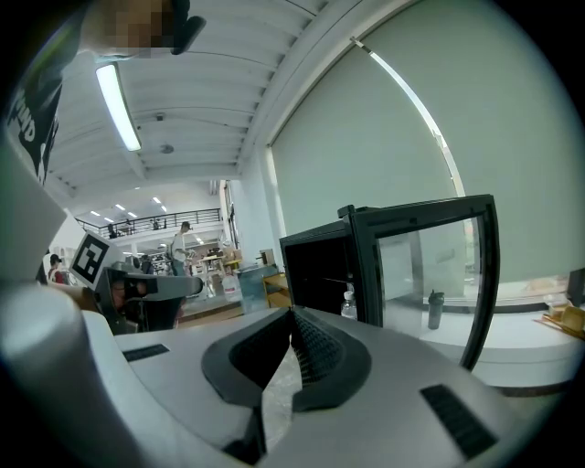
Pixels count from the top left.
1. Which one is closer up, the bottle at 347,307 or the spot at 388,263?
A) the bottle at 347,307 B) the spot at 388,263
B
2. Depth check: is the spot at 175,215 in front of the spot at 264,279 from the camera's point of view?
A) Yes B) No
B
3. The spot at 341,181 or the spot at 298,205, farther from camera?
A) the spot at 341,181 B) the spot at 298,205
B
